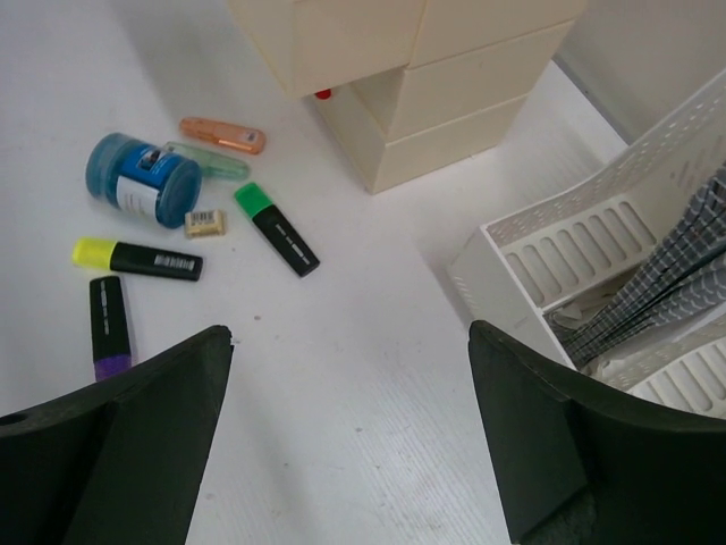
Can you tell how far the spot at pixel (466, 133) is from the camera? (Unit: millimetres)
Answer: 443
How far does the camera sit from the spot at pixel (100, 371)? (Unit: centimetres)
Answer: 34.3
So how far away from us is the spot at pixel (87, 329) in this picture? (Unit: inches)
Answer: 14.5
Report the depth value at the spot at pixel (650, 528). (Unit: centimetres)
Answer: 6.0
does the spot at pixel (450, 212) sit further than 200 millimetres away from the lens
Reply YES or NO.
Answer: YES.
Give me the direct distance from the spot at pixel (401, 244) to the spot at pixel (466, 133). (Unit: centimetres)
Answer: 12.8
